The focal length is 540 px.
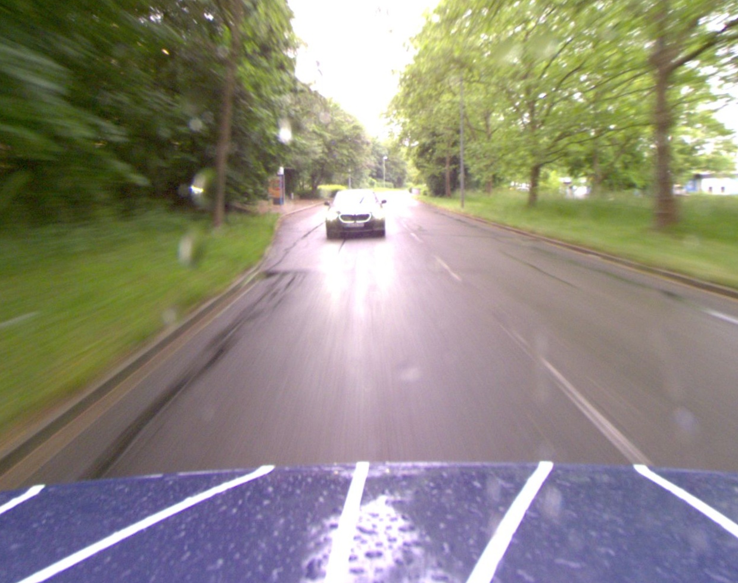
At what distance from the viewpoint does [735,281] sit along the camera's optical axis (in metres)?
8.37

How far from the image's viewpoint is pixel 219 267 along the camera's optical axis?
9.71 meters

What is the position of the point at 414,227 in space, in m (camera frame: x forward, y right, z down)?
(20.03, 1.68, -2.38)

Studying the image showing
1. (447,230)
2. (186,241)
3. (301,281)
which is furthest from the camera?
(447,230)

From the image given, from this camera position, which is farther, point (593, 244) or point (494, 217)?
point (494, 217)

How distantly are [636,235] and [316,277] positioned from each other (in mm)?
8223

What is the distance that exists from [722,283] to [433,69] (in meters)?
16.3

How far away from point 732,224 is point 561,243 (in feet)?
12.3

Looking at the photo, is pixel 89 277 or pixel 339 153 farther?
pixel 339 153

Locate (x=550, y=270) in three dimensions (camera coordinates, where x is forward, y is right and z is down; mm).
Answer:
(10605, 3507, -437)

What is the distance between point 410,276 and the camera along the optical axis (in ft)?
32.4

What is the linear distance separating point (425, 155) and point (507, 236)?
41.5m

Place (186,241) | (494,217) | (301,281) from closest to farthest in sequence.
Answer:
(301,281) < (186,241) < (494,217)

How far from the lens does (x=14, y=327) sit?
5531mm

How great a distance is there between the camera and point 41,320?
19.0ft

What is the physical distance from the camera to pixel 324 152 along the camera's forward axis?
58.4m

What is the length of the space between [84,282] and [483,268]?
22.7ft

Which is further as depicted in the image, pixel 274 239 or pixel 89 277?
pixel 274 239

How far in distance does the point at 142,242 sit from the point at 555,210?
17.2 m

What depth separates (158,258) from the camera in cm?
1059

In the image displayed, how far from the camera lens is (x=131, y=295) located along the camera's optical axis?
280 inches

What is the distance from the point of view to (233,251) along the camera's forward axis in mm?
11096

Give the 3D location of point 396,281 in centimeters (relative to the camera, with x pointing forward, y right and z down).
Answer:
(953, 49, -21)
